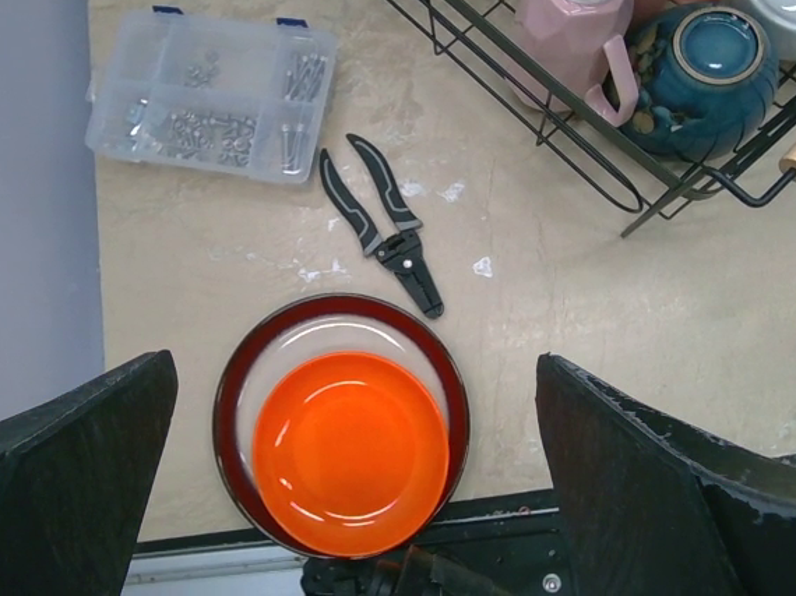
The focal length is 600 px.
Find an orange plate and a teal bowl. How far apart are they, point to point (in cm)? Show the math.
Orange plate: pixel (348, 445), depth ~ 47.2 cm
Teal bowl: pixel (703, 50), depth ~ 41.9 cm
Gap in the image plane ~ 38.5 cm
Depth gap = 47.2 - 41.9 = 5.3 cm
Straight-line distance = sqrt(gap in the image plane**2 + depth gap**2) = sqrt(38.5**2 + 5.3**2) = 38.9 cm
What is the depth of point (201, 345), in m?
0.518
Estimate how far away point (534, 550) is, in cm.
45.3
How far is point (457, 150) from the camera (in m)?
0.522
